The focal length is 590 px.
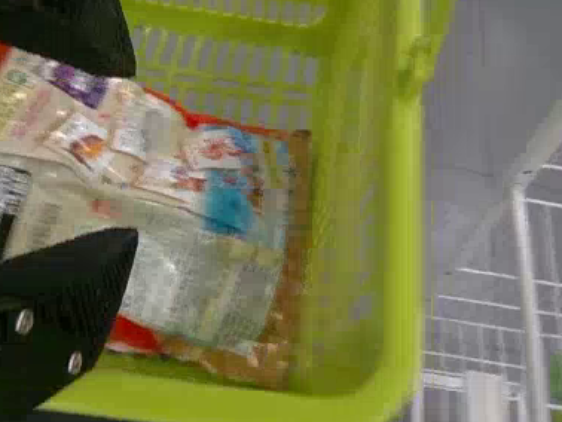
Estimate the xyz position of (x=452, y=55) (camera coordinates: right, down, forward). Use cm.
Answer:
(48.3, -43.8, 158.1)

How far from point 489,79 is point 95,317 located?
1.57 metres

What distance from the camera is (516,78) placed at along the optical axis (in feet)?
5.12

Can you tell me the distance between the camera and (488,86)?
5.034 feet

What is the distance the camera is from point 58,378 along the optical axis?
0.15 metres

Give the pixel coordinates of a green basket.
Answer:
(399, 259)

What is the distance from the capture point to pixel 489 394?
0.69 meters

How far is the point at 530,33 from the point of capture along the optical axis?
1.66m

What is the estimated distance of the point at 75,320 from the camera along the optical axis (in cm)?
15.1

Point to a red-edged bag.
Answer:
[159, 259]

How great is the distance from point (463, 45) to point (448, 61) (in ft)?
0.30

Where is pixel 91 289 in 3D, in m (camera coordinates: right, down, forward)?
(-0.047, 0.019, 0.155)

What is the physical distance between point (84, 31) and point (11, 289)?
0.06 metres

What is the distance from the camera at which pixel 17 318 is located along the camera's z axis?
0.13 metres

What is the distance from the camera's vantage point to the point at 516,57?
1602mm
